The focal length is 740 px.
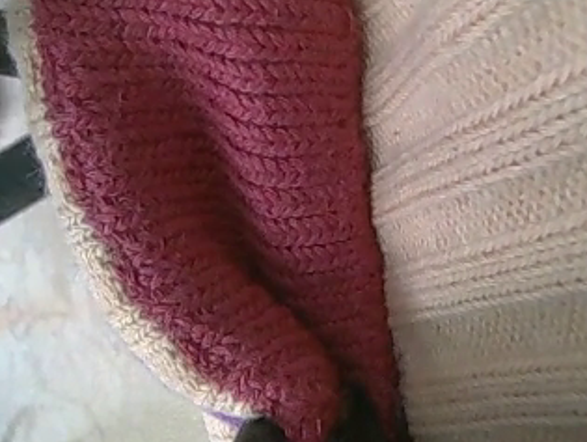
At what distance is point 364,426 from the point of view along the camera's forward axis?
8.1 centimetres

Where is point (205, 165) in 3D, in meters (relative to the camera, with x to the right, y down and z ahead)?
(-0.011, -0.007, 0.090)

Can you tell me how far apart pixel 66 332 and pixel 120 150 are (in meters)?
0.194

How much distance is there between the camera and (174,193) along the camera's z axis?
8.7 cm

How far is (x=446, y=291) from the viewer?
92 millimetres

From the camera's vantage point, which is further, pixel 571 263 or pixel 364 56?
pixel 364 56

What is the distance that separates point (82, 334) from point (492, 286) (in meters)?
0.184

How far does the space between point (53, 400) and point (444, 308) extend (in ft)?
0.775

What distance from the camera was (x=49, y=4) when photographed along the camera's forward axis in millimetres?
81

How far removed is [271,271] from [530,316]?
0.032 metres

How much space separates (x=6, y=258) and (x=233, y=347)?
0.927 ft

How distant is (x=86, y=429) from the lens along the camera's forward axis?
0.825 feet

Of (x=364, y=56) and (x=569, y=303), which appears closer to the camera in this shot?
(x=569, y=303)

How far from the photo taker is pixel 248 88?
8.6 centimetres

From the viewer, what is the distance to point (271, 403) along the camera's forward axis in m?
0.081

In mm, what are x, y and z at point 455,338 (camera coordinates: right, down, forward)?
(20, 15, 92)

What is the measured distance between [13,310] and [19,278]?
1.12 inches

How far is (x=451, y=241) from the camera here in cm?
9.0

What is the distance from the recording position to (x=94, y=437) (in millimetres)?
245

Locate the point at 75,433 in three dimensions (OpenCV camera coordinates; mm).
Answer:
(-77, 75, 265)
